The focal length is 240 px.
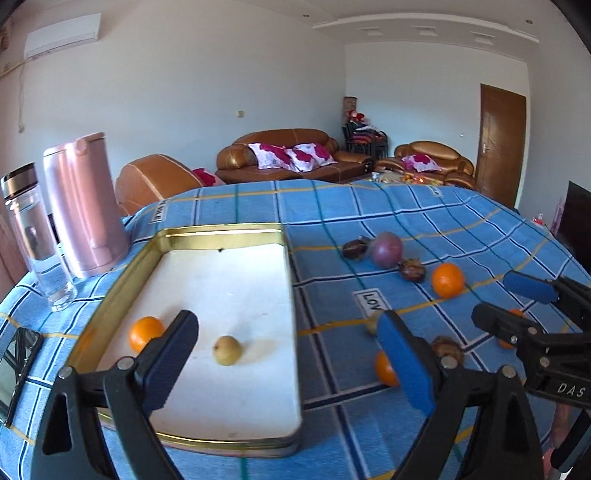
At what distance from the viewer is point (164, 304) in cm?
24.7

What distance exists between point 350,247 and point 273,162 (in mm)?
2246

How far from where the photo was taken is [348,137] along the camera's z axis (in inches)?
151.96

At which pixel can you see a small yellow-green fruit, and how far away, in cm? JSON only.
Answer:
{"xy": [226, 349], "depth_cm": 18.0}

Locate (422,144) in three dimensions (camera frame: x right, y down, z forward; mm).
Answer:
(2046, -1547, 3257)

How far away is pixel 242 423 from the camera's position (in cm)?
13.6

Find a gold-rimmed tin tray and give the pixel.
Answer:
(290, 276)

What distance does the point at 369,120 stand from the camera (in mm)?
3978

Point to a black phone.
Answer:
[11, 371]

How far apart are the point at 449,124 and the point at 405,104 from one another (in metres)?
0.846

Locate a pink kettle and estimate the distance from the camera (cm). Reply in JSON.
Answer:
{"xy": [83, 206], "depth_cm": 22.6}

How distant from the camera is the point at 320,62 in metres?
3.285

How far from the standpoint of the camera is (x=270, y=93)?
9.307 feet

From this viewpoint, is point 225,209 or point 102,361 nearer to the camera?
point 102,361

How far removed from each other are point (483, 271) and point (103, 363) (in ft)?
1.723

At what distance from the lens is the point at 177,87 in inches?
76.05

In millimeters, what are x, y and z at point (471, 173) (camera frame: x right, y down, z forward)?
(2703, -1037, 2866)

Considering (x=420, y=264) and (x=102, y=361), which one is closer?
(x=102, y=361)

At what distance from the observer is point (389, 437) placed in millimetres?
124

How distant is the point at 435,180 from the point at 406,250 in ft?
9.614

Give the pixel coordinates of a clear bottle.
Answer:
(37,234)

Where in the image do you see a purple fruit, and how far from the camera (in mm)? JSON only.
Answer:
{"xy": [387, 250], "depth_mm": 305}

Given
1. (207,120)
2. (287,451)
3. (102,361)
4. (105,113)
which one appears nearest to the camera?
(287,451)
